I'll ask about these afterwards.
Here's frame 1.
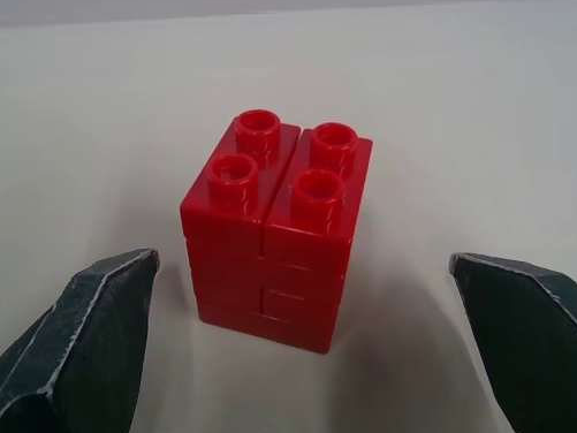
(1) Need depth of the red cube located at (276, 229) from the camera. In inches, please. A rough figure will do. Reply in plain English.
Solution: The depth of the red cube located at (276, 229) is 3 in.
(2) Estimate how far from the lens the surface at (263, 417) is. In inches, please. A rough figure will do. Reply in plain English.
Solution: The camera sees the surface at (263, 417) at a depth of 4 in.
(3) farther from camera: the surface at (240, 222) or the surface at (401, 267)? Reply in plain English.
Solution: Between the surface at (401, 267) and the surface at (240, 222), the one that lies farther from the camera is the surface at (401, 267).
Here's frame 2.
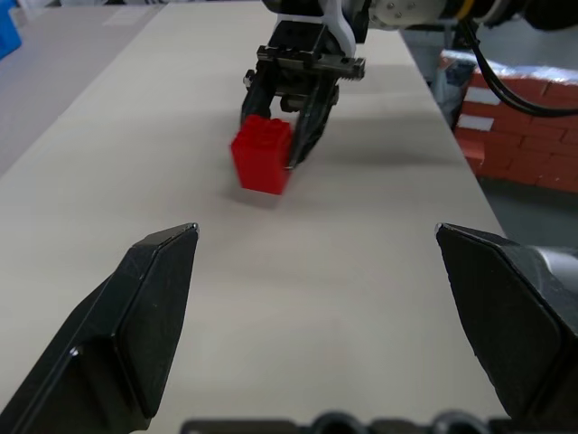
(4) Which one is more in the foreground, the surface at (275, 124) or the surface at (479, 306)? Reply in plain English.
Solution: For the surface at (275, 124) versus the surface at (479, 306), closer to the camera is the surface at (479, 306).
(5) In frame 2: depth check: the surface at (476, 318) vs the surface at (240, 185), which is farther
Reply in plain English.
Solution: Of the surface at (476, 318) and the surface at (240, 185), the more remote from the camera is the surface at (240, 185).
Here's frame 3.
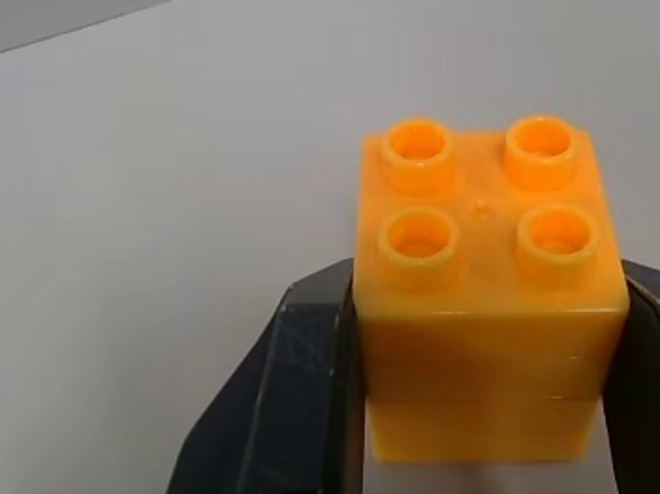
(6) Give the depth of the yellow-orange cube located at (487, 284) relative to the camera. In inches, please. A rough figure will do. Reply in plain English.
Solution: Seen from the camera, the yellow-orange cube located at (487, 284) lies at a depth of 3 in.
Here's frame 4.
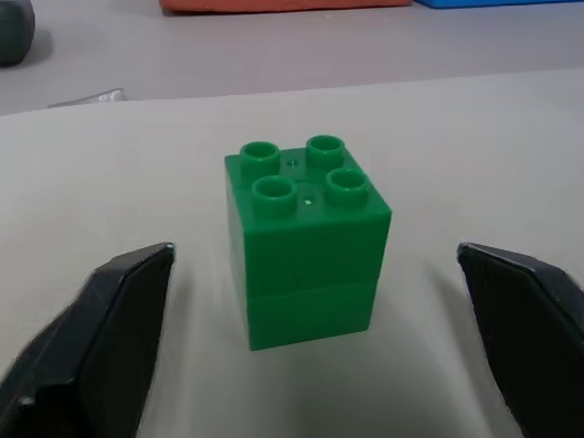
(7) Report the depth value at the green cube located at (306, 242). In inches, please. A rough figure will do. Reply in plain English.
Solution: In camera coordinates, the green cube located at (306, 242) has a depth of 4 in.
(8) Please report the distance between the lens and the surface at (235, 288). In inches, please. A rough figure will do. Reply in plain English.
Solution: Seen from the camera, the surface at (235, 288) lies at a depth of 5 in.
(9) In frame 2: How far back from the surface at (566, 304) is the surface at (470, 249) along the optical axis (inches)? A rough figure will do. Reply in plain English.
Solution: From the viewpoint, the surface at (470, 249) is farther than the surface at (566, 304) by approximately 1 in.
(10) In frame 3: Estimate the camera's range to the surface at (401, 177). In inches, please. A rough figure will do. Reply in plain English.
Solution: Seen from the camera, the surface at (401, 177) lies at a depth of 4 in.
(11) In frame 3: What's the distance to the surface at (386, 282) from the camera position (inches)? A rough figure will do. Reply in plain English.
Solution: The camera is separated from the surface at (386, 282) by 3 in.
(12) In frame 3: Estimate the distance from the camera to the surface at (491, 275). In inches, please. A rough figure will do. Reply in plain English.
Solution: The picture puts the surface at (491, 275) at a depth of 3 in.
